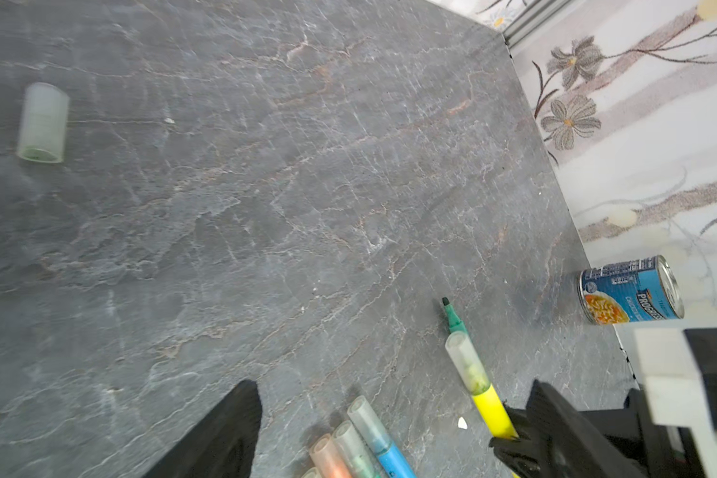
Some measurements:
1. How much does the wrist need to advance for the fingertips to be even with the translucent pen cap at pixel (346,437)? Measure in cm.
6.5
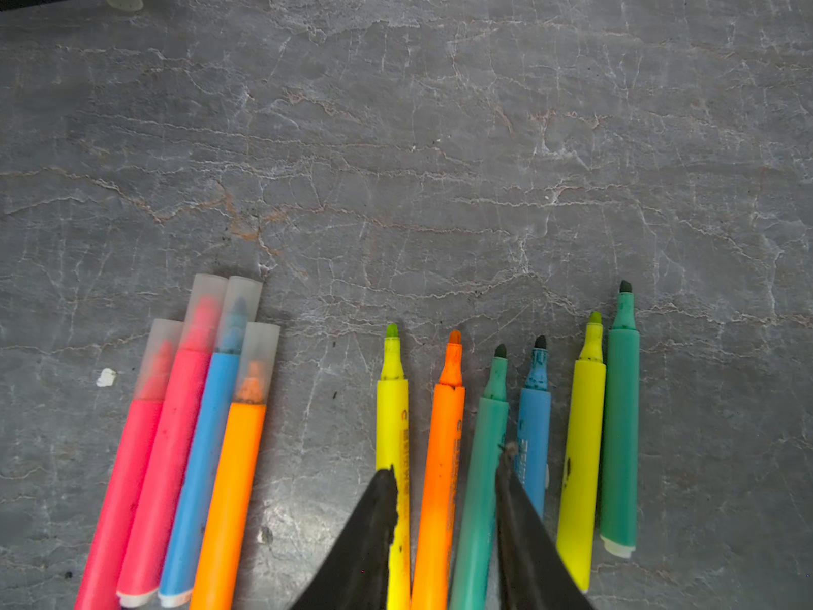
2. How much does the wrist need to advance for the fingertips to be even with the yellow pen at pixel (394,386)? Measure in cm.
6.6
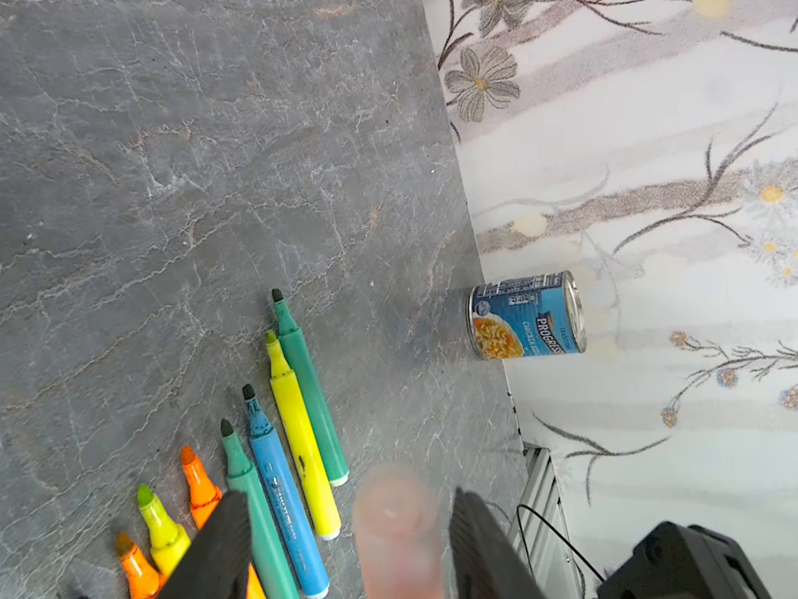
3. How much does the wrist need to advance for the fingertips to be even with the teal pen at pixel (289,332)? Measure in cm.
17.2
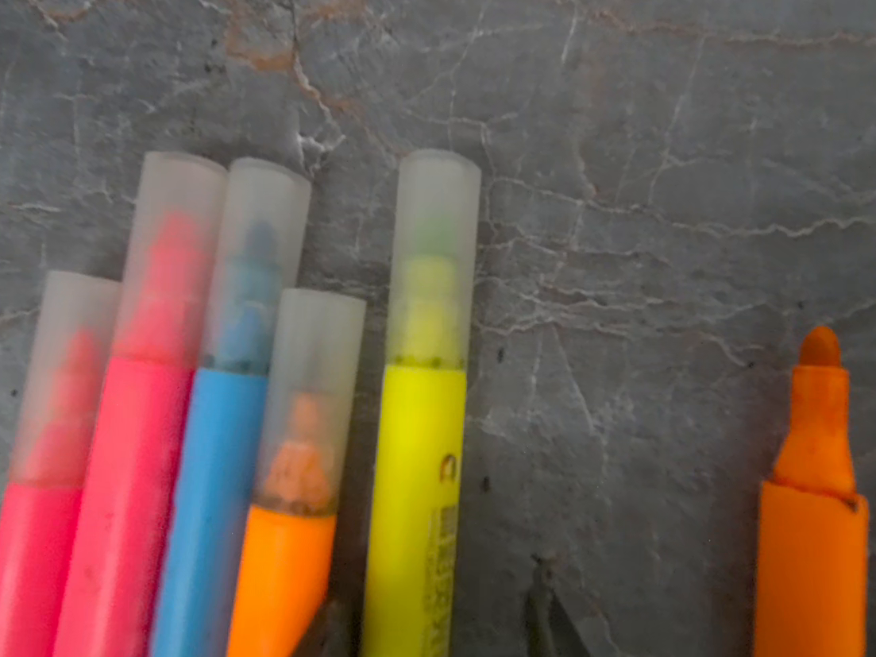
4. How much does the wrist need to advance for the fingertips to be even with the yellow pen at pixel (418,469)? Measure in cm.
0.7
